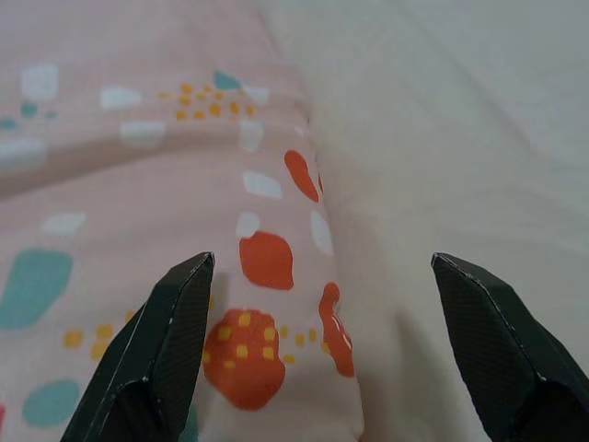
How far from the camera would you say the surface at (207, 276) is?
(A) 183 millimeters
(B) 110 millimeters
B
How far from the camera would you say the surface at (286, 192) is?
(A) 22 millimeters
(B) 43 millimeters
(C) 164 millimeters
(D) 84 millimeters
C
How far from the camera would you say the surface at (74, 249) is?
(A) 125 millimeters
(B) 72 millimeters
A
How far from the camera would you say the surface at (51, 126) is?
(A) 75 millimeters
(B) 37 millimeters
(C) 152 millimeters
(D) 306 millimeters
C
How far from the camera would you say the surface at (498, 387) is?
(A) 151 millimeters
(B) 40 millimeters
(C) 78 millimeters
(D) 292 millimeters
C
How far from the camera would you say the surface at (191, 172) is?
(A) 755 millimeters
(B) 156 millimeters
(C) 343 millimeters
B
